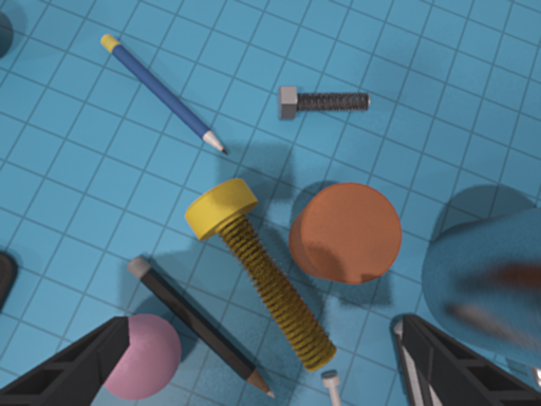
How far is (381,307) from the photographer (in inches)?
8.29

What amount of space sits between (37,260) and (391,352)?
0.688ft

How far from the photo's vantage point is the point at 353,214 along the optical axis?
0.518 ft

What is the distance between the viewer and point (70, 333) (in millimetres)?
200

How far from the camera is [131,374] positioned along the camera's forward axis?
0.162 metres

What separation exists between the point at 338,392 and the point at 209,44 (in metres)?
0.225

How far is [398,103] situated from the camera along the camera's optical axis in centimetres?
23.3

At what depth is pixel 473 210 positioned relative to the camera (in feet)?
0.733

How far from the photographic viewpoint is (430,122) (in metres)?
0.232

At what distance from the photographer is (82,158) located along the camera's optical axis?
21.7 cm

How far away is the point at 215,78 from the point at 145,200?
88 millimetres

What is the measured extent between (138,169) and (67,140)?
0.156 feet

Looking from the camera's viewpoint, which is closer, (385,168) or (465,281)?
(465,281)

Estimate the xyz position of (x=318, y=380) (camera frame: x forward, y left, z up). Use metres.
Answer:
(0.202, -0.027, -0.100)

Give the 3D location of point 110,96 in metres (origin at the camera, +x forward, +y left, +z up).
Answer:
(0.224, 0.100, 0.066)

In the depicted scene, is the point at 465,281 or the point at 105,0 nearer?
the point at 465,281

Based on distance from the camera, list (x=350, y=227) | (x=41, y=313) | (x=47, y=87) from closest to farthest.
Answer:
(x=350, y=227) < (x=41, y=313) < (x=47, y=87)

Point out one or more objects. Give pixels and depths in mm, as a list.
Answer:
- pencil [198,324]: 195 mm
- ball [146,358]: 164 mm
- pen [161,91]: 218 mm
- bolt [261,268]: 185 mm
- cylinder [347,235]: 156 mm
